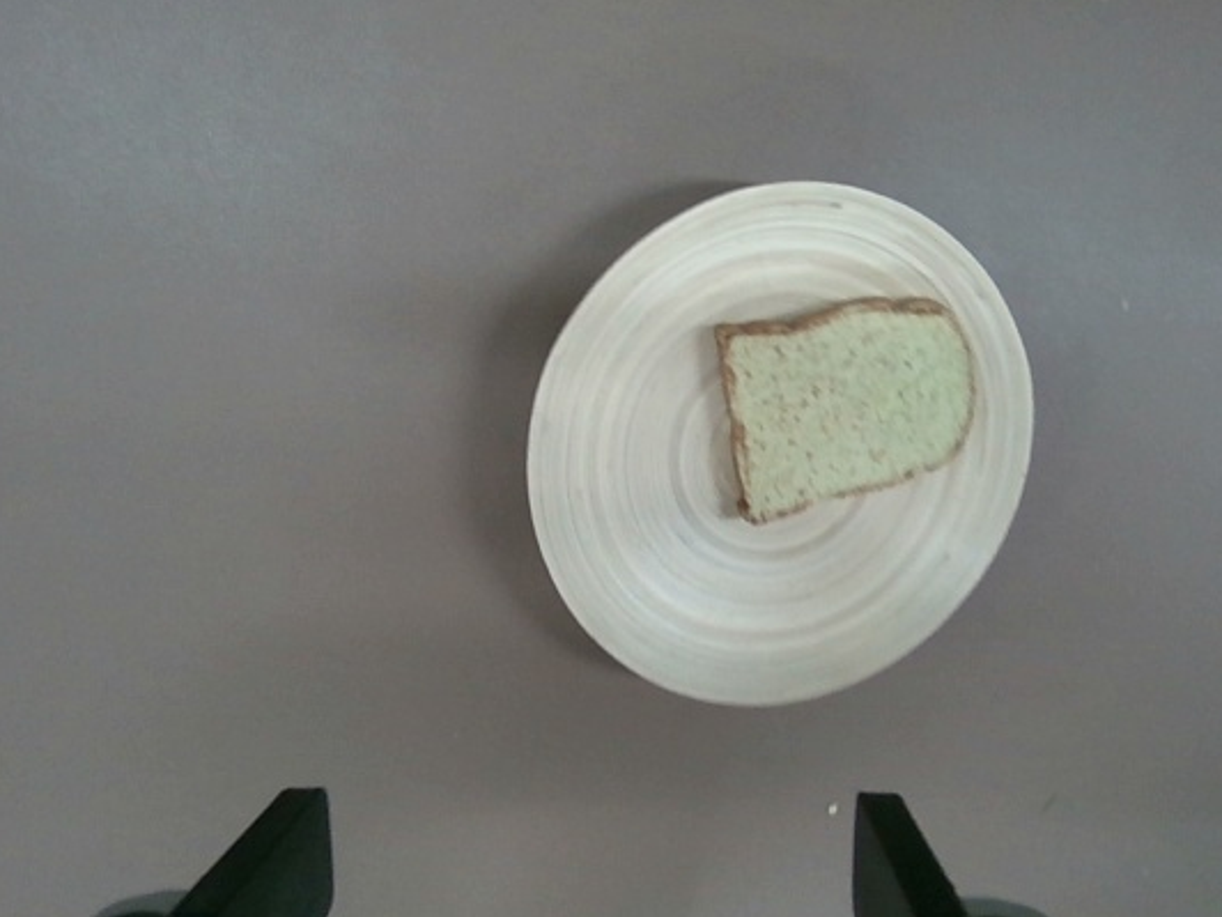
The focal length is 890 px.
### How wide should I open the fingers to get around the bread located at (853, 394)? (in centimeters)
~14.2cm

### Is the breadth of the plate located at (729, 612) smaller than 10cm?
no

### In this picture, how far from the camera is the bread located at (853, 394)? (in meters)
~0.507m

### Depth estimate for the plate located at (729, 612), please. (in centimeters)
~54.7cm

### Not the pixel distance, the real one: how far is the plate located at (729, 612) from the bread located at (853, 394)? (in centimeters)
~15.0cm

